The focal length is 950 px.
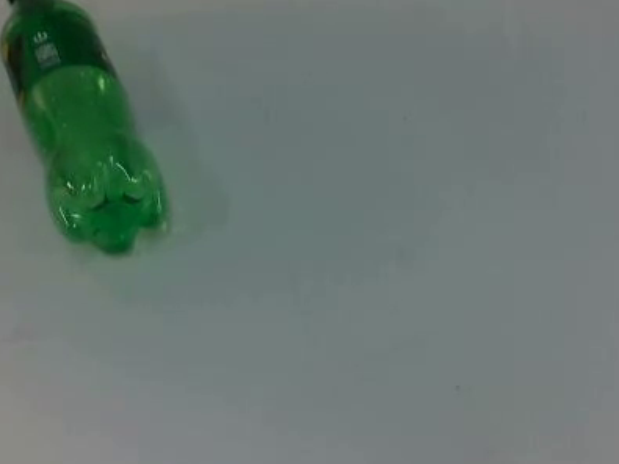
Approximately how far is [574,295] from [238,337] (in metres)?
0.176

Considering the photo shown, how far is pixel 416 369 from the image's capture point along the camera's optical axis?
1.547 ft

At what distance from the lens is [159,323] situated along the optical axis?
49.3 centimetres

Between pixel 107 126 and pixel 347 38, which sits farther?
pixel 347 38

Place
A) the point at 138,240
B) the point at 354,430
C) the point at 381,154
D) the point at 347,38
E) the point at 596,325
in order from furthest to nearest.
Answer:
the point at 347,38 > the point at 381,154 > the point at 138,240 > the point at 596,325 > the point at 354,430

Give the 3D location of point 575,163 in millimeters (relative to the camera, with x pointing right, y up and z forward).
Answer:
(155, 39, 568)

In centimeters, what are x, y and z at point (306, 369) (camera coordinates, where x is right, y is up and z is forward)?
(-0.2, -6.8, 47.2)

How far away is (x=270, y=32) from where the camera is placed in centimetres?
66.1

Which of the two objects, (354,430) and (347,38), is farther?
(347,38)

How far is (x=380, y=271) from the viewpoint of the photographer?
0.514m

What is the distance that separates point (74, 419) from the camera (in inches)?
17.90

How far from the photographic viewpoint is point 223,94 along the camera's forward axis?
617mm

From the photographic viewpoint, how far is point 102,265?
0.521 m

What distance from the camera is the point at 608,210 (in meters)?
0.542

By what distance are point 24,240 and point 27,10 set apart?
0.145 m

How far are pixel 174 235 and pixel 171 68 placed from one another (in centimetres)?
15.1

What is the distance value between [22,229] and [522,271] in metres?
0.278

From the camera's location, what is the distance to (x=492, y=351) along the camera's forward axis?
477 mm

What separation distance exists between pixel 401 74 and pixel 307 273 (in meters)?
0.179

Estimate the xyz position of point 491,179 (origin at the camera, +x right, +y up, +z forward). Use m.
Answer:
(0.105, 0.030, 0.560)

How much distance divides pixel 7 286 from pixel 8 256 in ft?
0.072

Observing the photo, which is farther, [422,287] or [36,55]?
[36,55]

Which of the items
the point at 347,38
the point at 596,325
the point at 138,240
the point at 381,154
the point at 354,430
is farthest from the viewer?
the point at 347,38
